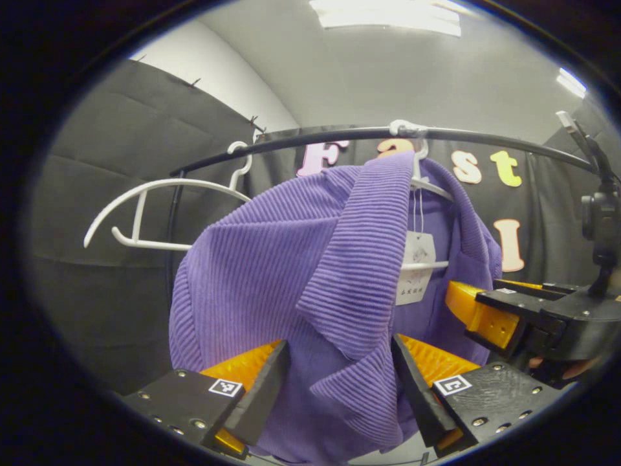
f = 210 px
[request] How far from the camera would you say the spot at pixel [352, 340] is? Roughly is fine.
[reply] Approximately 9 cm.
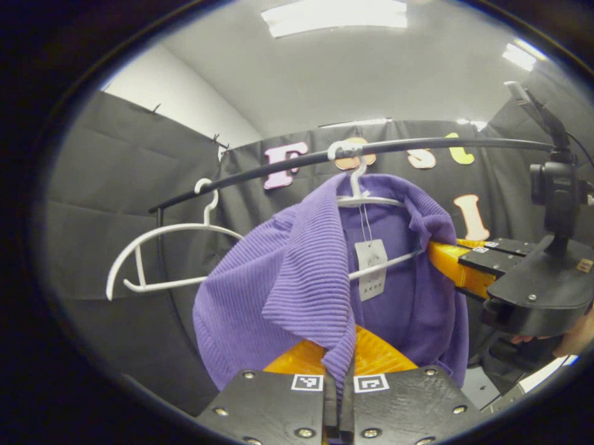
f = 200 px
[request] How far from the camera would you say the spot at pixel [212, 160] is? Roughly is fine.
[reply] Approximately 130 cm.
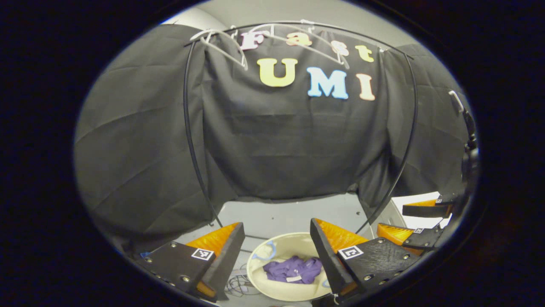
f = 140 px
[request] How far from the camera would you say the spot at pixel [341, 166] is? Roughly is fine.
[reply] Approximately 104 cm.
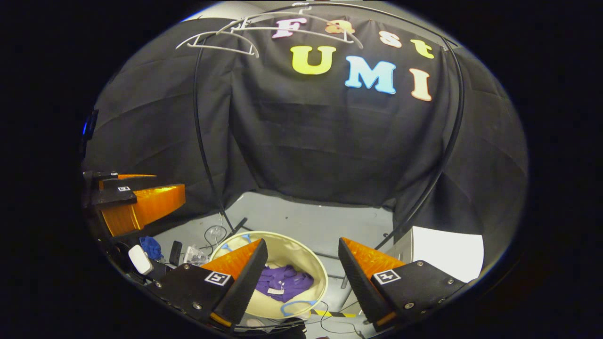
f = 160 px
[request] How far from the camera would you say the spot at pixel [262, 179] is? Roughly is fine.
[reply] Approximately 130 cm.
